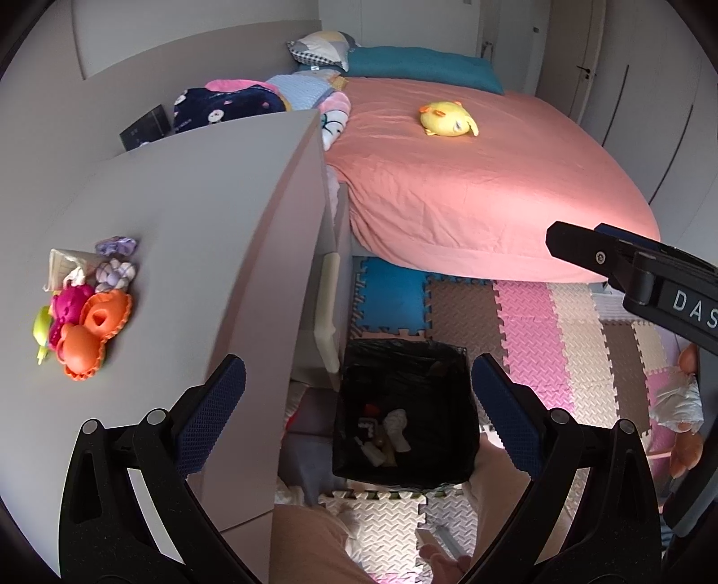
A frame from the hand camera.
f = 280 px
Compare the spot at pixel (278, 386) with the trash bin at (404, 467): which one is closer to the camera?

That would be the spot at pixel (278, 386).

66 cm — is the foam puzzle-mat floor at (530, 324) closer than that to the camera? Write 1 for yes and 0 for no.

0

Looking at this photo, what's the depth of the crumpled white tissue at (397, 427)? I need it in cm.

Roughly 72.4 cm from the viewpoint.

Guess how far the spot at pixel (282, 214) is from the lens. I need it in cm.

Approximately 25.5 cm.

